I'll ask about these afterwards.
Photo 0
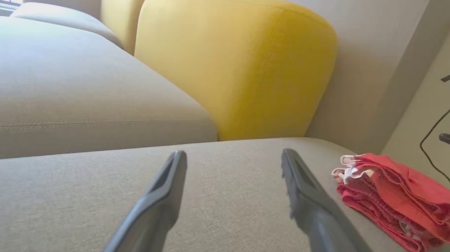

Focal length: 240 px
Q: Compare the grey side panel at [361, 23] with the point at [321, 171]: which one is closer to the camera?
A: The point at [321, 171]
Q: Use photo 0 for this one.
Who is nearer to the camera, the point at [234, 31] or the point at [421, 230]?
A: The point at [421, 230]
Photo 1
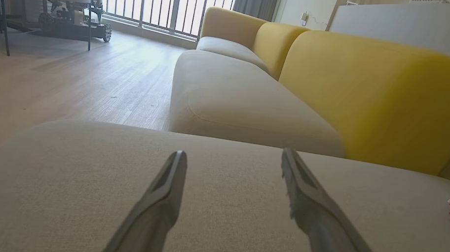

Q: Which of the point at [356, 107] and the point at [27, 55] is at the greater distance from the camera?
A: The point at [27, 55]
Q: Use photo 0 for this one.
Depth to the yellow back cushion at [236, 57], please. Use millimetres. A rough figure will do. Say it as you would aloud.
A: Six hundred forty-four millimetres
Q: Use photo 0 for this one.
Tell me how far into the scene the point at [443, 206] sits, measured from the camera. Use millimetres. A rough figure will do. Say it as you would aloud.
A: Two hundred seventy millimetres
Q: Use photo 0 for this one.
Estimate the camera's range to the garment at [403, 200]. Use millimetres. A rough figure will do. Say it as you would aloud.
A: Two hundred ninety-four millimetres
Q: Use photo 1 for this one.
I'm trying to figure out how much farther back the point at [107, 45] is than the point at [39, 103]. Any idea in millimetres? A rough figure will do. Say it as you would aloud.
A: One thousand two hundred thirteen millimetres
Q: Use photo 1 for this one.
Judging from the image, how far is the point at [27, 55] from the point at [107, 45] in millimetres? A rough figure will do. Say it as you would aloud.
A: Eight hundred twenty-one millimetres
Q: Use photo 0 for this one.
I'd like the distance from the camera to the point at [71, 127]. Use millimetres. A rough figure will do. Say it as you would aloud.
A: Four hundred sixty-three millimetres
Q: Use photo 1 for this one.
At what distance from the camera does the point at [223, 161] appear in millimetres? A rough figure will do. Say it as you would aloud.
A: Four hundred twelve millimetres
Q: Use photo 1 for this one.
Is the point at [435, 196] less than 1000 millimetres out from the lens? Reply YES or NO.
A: YES
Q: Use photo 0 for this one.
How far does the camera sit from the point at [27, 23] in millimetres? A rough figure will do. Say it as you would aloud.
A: One thousand thirty-eight millimetres
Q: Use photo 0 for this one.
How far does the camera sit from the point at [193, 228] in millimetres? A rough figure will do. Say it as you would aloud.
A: Two hundred thirty-eight millimetres
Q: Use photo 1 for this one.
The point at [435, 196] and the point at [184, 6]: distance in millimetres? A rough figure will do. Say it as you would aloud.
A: Three thousand four hundred three millimetres
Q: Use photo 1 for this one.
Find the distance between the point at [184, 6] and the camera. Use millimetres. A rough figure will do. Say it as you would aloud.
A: Three thousand two hundred fourteen millimetres
